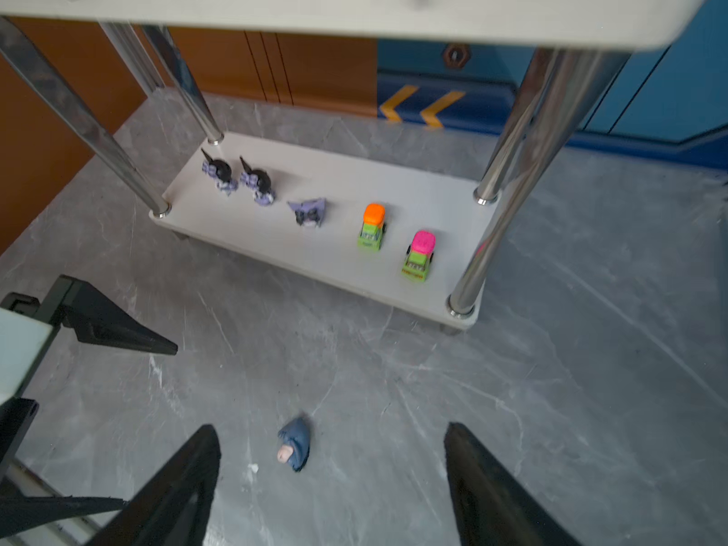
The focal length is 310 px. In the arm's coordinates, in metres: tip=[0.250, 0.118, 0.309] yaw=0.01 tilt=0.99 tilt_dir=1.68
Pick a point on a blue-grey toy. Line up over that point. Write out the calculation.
Blue-grey toy: at (294, 435)
Where the gripper would land: (372, 452)
Error right in the picture ≈ -0.087 m
Error up in the picture ≈ 0.015 m
Picture right, in the arm's axes = (cos(yaw), sin(yaw)) = (cos(0.01), sin(0.01)) = (1.000, 0.010)
Picture up, in the arm's axes = (-sin(yaw), cos(yaw)) = (-0.010, 1.000)
Move = error right × picture right + error up × picture up = -0.087 × (1.000, 0.010) + 0.015 × (-0.010, 1.000) = (-0.087, 0.014) m
Goal = tip + move = (0.250, 0.118) + (-0.087, 0.014) = (0.163, 0.132) m
Length of the move = √((-0.087)² + 0.014²) = 0.088 m
Lined up before moving (within 0.02 m)? 0.088 ≥ 0.02, so no
